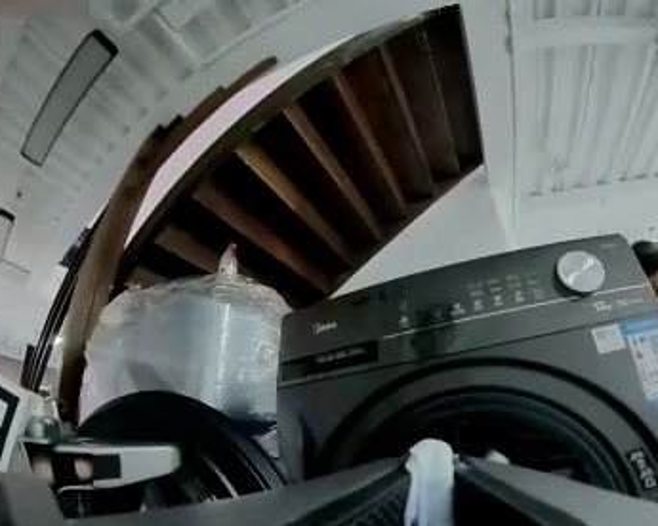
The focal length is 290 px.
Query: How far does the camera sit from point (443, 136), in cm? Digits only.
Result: 185.6
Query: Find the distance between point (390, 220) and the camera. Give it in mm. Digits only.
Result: 2206
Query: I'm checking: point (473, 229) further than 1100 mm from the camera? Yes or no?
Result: yes
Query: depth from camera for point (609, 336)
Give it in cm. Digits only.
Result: 22.4
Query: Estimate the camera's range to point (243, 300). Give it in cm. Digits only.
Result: 86.0
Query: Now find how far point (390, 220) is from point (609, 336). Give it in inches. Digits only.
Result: 79.8
